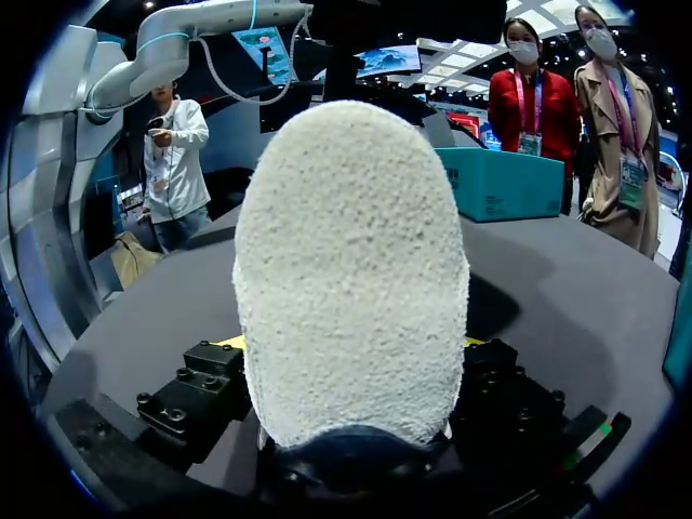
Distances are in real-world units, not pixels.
What distance is there between the point at (351, 249) and the point at (223, 349)? around 7.0 centimeters
Measure how far the point at (433, 304) and the point at (261, 207) are from each other. around 4.9 centimeters
Work out how far the point at (351, 249) is from the camera's viewpoint. around 5.2 centimeters
What depth does the camera see the point at (223, 349) at? around 7.6 centimeters
